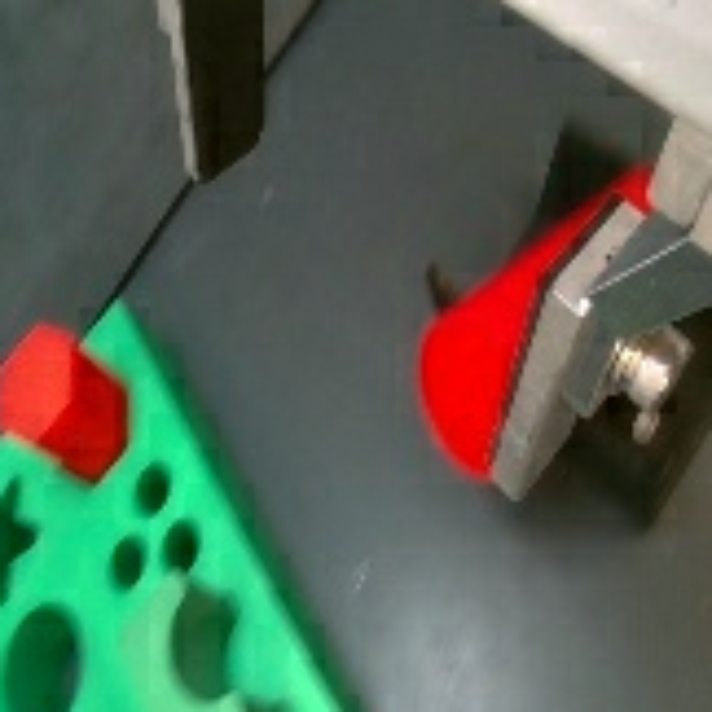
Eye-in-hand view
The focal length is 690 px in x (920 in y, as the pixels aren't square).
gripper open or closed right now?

Looks open

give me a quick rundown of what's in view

A green board with shaped cutouts sits at the lower left on a dark grey surface, with a red faceted block at its edge. On the right, a bright red rounded piece is partly hidden behind a metal gripper finger with a screw on it. Another dark finger pokes in from the top left.

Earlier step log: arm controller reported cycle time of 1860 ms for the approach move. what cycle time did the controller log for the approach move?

1860 ms

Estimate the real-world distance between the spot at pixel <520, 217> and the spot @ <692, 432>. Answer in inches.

5.0

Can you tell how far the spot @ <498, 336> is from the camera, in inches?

9.5

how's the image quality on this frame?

It's soft and low-res with some blocky compression, but the main shapes are still readable.

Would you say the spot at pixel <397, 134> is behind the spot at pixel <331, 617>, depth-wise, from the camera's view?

yes

